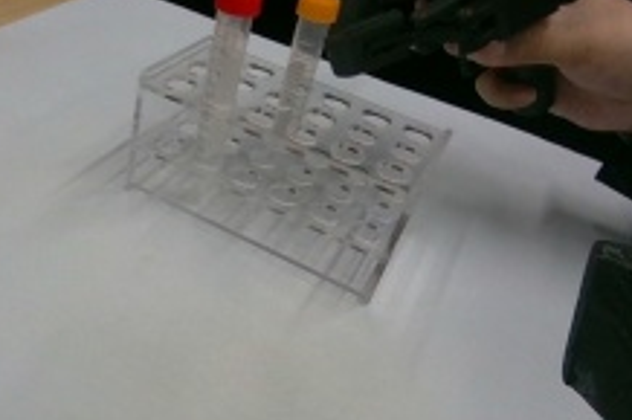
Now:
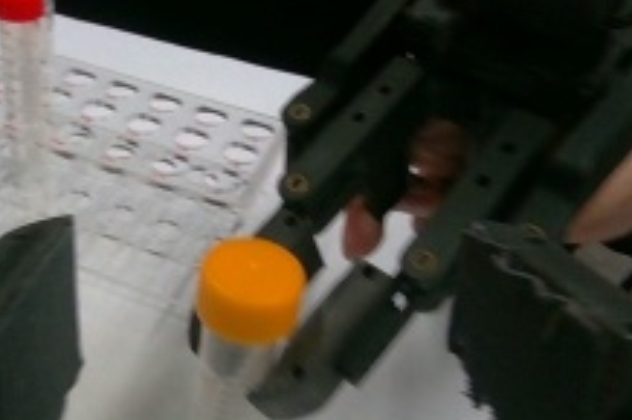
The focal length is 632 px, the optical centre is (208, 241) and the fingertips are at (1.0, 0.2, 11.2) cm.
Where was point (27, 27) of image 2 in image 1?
[240, 21]
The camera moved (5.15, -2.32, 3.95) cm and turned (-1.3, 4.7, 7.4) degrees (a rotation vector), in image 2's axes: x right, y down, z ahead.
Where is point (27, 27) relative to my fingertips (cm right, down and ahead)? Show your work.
Match in image 1: (240, 21)
Lens distortion: small
Corrected for the turn = (240, 21) rotated by (1.3, -4.7, -7.4) degrees = (159, 6)
Shift in x = 159 - 27 = 132 px
Pixels from centre = 159 - 208 = -49 px
Depth = (focal length · move right - pixels from centre · move ahead) / shift = (632 · 5.15 - (-49) · 3.95) / 132 = (3254.8 - (-193.55)) / 132 = 3448.35 / 132 = 26.1 cm
Right of the camera = (x - centre x) · depth / focal length = (27 - 208) · 26.1 / 632 = -7.5 cm
Down from the camera = (y - centre y) · depth / focal length = (27 - 241) · 26.1 / 632 = -8.8 cm
Offset = (right, down, depth) - fingertips = (-7.5, -8.8, 26.1) - (1.0, 0.2, 11.2) = (-8.5, -9.0, 14.9) cm
Between the fingers? no
